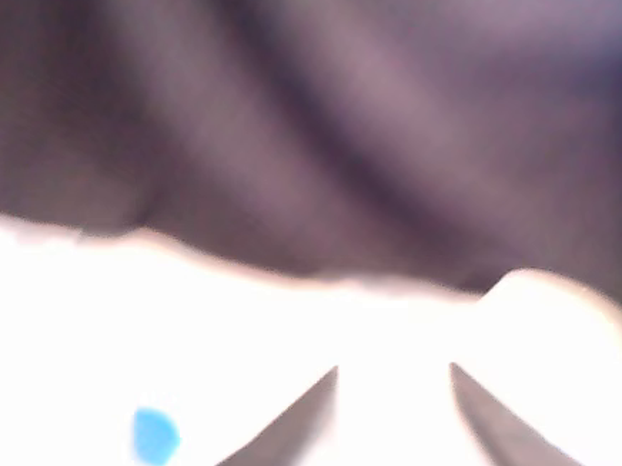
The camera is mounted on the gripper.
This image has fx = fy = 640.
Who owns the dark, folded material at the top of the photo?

Can't tell from the photo.

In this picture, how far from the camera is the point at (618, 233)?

approximately 42.6 cm

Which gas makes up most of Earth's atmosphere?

Nitrogen makes up most of Earth's atmosphere.

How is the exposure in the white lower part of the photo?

Overexposed and washed out.

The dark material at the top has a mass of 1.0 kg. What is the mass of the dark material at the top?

The dark material has a mass of 1.0 kg.

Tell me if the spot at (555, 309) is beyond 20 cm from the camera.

yep

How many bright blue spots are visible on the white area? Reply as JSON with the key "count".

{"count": 1}

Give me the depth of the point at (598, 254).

approximately 43.5 cm

